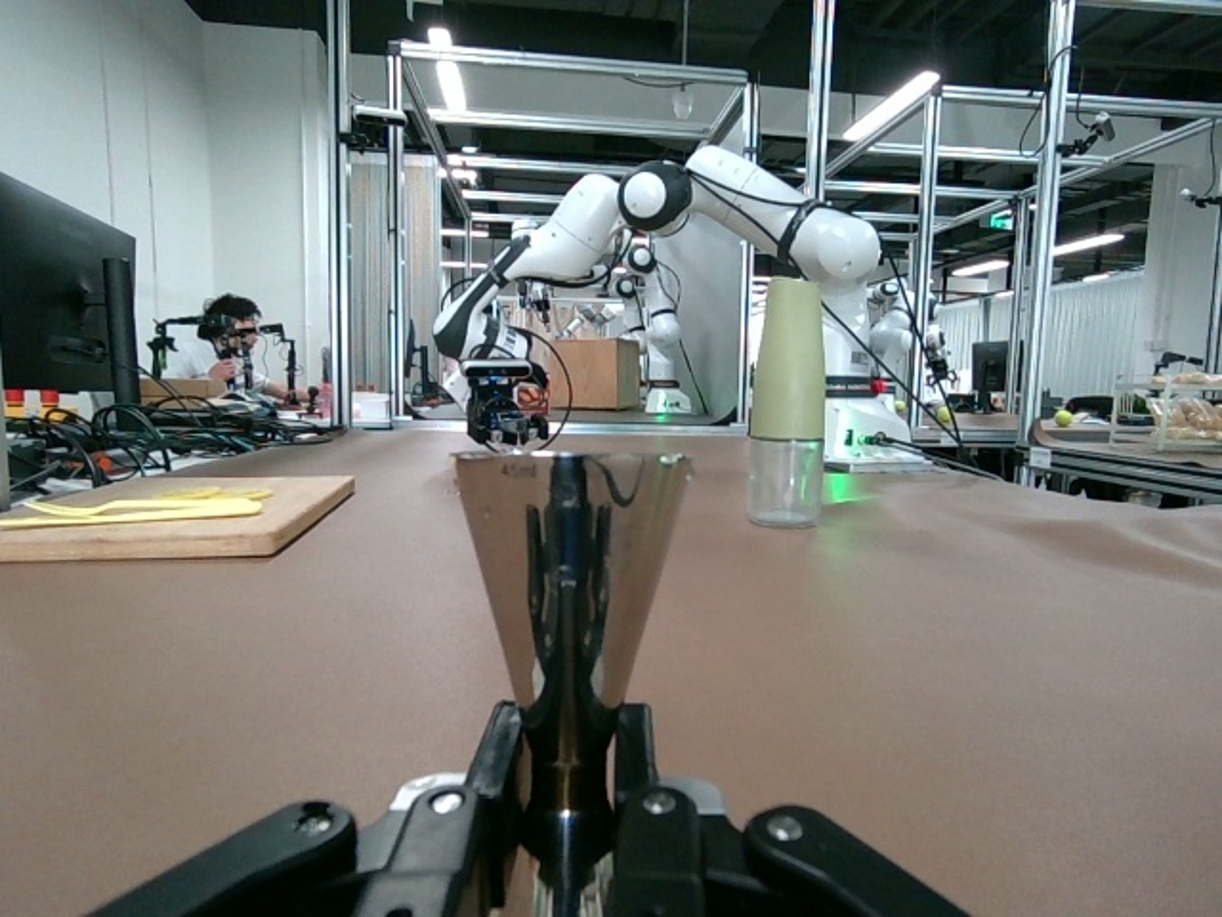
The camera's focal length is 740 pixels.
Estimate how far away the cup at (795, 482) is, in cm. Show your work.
Physical size ≈ 7.0 cm
Opposite edges: (749, 481), (822, 483)
Apparent size = √((822 - 749)² + (483 - 481)²) = 73 px
Depth = focal length × physical size / apparent size = 740 × 7.0 / 73 = 71.0 cm
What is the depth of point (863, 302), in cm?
123.4
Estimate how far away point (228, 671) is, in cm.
33.0
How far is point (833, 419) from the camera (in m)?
1.20
